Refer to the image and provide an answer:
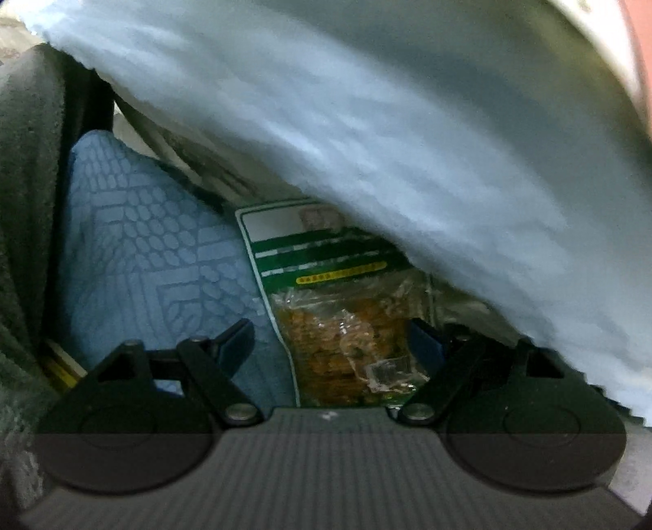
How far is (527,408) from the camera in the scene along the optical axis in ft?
0.161

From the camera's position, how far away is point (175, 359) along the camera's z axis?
77 mm

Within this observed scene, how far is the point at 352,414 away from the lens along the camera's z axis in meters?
0.057

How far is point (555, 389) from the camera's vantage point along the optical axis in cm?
5.3

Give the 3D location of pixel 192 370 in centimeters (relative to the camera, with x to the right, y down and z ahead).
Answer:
(-3.7, 3.2, 7.2)

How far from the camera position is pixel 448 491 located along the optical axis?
0.034m

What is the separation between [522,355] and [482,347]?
0.047 ft

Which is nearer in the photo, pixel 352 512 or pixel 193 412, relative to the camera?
pixel 352 512

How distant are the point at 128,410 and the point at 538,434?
0.277 ft

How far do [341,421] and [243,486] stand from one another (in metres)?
0.025

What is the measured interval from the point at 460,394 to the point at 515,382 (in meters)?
0.015

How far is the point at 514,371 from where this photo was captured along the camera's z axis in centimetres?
6.7

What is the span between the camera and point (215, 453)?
0.141ft

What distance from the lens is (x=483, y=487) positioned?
33mm

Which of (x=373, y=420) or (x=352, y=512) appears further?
(x=373, y=420)

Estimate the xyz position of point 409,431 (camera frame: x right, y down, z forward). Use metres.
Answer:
(0.015, 0.035, 0.050)
